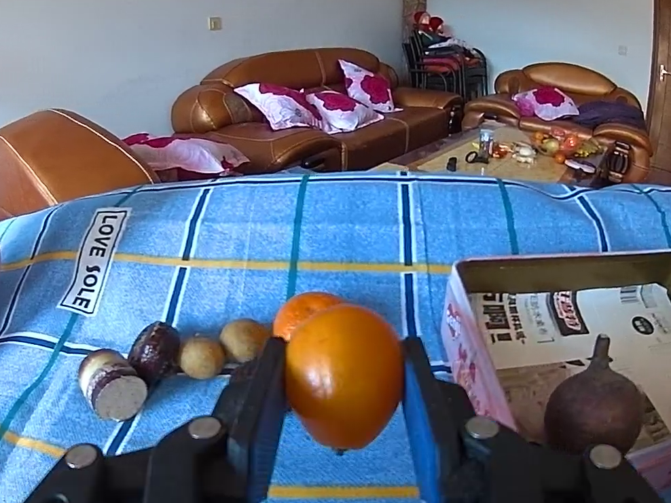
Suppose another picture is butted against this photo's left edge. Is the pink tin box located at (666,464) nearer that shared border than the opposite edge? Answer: no
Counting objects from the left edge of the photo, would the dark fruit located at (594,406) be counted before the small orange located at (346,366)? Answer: no
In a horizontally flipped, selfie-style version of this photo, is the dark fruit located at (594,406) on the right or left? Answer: left
